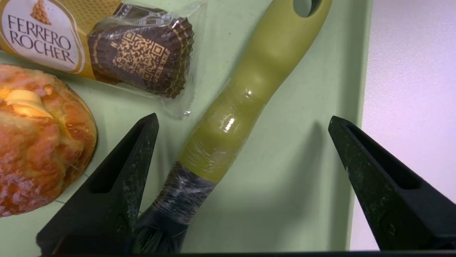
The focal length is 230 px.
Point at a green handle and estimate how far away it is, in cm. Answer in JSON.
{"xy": [285, 33], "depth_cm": 10.2}
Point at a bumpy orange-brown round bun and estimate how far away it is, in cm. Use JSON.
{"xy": [48, 142], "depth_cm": 10.1}
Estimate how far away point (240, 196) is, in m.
0.145
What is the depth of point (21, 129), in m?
0.094
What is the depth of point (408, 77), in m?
0.134
